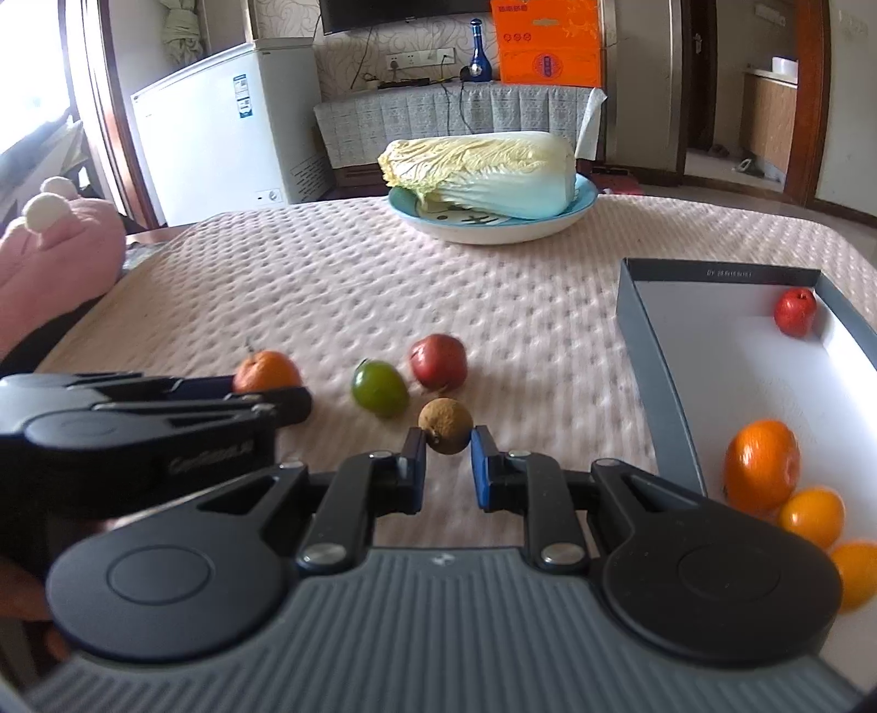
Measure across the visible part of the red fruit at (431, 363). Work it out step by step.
True span ≈ 2.8 cm
Edge pixels: (410, 366), (466, 359)
Span in pixels = √((466 − 410)² + (366 − 359)²) = 56 px
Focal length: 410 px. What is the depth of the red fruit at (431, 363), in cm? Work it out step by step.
Depth = focal length × true span ÷ span in pixels = 410 × 2.8 ÷ 56 = 20.5 cm
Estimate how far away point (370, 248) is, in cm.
36.1
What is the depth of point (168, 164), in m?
1.526
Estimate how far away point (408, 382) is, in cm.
22.3
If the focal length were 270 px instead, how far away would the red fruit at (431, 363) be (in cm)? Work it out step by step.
Depth = focal length × true span ÷ span in pixels = 270 × 2.8 ÷ 56 = 13.5 cm
